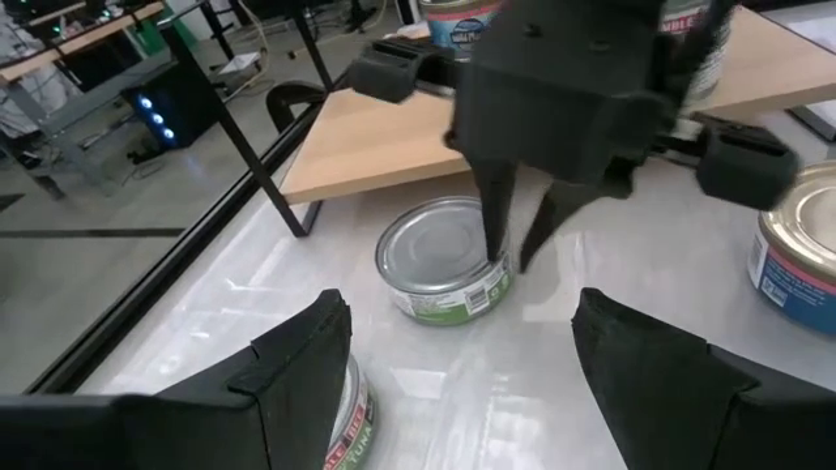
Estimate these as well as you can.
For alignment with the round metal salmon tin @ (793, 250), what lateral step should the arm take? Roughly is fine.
6 inches to the right
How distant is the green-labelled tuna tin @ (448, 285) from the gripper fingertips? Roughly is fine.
5 inches
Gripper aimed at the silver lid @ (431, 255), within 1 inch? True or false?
false
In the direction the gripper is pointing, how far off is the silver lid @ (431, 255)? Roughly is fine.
6 inches
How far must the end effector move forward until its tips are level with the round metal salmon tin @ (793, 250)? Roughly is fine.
3 inches
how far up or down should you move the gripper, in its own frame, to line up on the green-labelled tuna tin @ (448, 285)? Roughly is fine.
2 inches down
